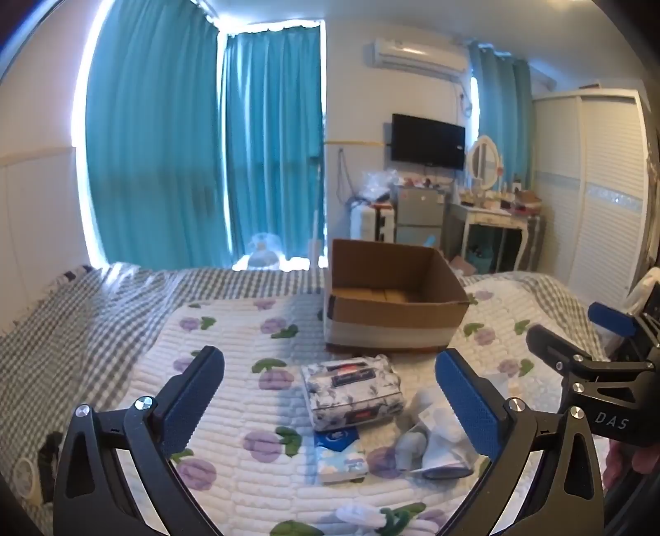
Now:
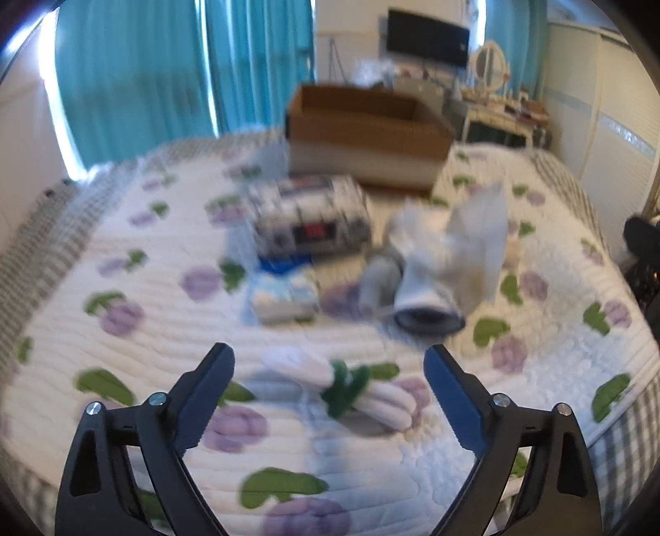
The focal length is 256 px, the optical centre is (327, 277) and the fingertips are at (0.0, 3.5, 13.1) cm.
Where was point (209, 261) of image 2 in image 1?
[267, 427]
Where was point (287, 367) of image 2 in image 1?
[352, 518]
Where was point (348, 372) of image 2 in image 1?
[394, 516]
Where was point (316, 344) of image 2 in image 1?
[367, 496]
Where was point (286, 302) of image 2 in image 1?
[345, 472]
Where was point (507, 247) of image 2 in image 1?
[509, 390]
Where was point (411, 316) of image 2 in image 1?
[434, 472]
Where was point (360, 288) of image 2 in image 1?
[397, 455]
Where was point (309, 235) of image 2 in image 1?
[357, 416]
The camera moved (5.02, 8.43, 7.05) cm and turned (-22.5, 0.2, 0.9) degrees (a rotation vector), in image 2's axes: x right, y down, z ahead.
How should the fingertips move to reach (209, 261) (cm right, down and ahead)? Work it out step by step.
In image 1: (267, 427)
Lens distortion: significant, but it mostly cancels in the depth
Without the rotation = (267, 427) rotated by (22.5, -0.2, -0.9) degrees = (275, 313)
Parallax in x = 275 − 209 = 66 px
Pixels from centre = 275 − 327 = -52 px
Depth = (focal length × move right − pixels from centre × move ahead) / parallax = (256 × 5.02 − (-52) × 7.05) / 66 = (1285.12 − (-366.6)) / 66 = 1651.72 / 66 = 25.0 cm
Right of the camera ≈ -12.4 cm
Down from the camera ≈ -1.7 cm
From the fingertips = (right, down, depth) − fingertips = (-12.4, -1.7, 25.0) − (0.0, 3.5, 13.1) = (-12.4, -5.2, 11.9) cm
If I closed now, would that point be between the fingertips? no
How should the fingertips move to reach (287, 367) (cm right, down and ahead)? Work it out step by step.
In image 1: (352, 518)
Lens distortion: too large to triangulate
Depth by eye ≈ 14.4 cm
Right of the camera ≈ -2.3 cm
Down from the camera ≈ 5.4 cm
From the fingertips = (right, down, depth) − fingertips = (-2.3, 5.4, 14.4) − (0.0, 3.5, 13.1) = (-2.3, 1.9, 1.3) cm
If I closed now, would that point be between the fingertips? no
